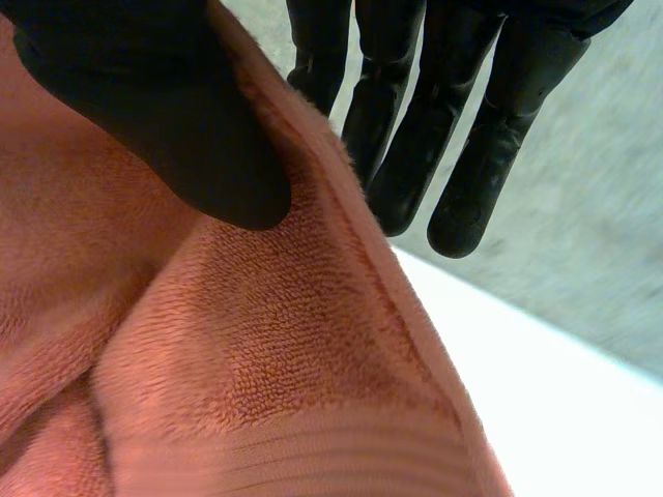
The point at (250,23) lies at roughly 743 mm from the camera.
